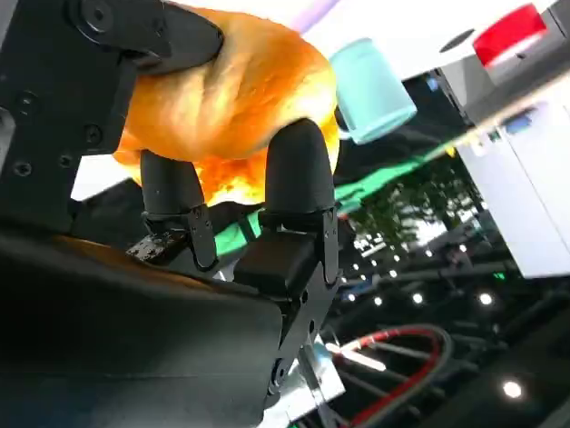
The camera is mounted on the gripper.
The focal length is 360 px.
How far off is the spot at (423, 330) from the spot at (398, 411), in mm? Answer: 1255 mm
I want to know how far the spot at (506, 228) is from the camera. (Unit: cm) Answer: 253.1 cm
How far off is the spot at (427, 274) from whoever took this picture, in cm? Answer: 457.3 cm
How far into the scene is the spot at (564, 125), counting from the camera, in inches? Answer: 72.8 in
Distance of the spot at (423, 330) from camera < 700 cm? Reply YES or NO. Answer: YES
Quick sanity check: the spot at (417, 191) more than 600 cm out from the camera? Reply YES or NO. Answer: NO
